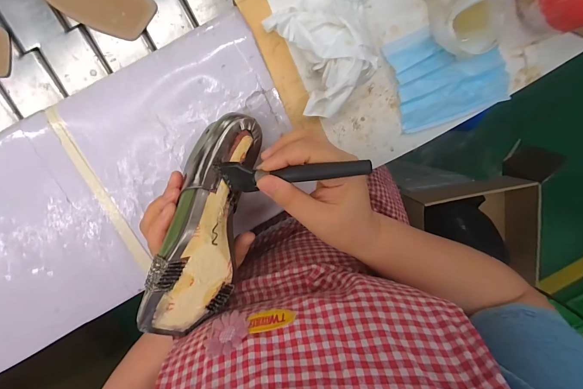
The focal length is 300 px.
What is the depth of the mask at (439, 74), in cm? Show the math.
Edges: (398, 93), (505, 61)
Real span parallel to the image plane ≈ 14.1 cm
Span in the image = √((505 − 398)² + (93 − 61)²) = 112 px
Distance from the camera = focal length × real span ÷ span in the image = 300 × 14.1 ÷ 112 = 37.8 cm
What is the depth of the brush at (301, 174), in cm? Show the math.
Edges: (220, 176), (370, 174)
Real span parallel to the image plane ≈ 12.8 cm
Span in the image = √((370 − 220)² + (176 − 174)²) = 150 px
Distance from the camera = focal length × real span ÷ span in the image = 300 × 12.8 ÷ 150 = 25.6 cm
